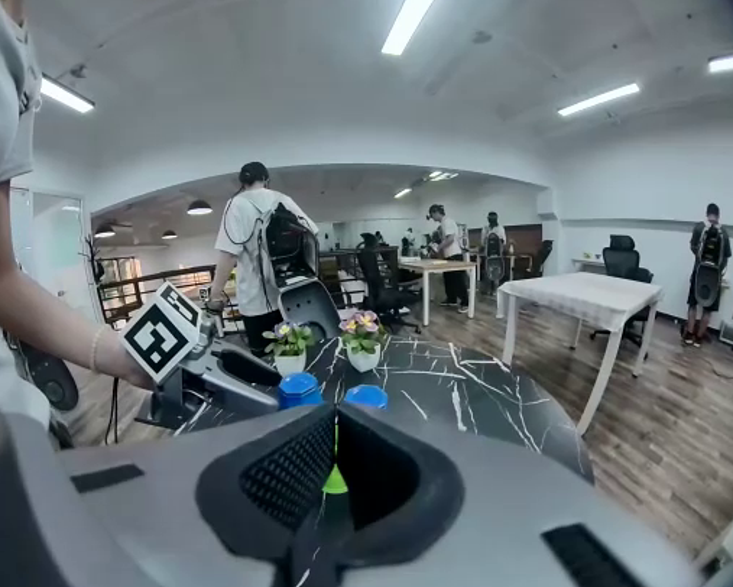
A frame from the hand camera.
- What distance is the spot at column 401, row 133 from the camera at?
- 2.60 m.
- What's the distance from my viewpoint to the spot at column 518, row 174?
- 3.26 m.
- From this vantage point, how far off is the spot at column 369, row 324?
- 0.52 m.
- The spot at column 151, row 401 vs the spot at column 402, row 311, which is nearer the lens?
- The spot at column 151, row 401.
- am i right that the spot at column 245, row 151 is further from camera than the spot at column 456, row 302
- No.
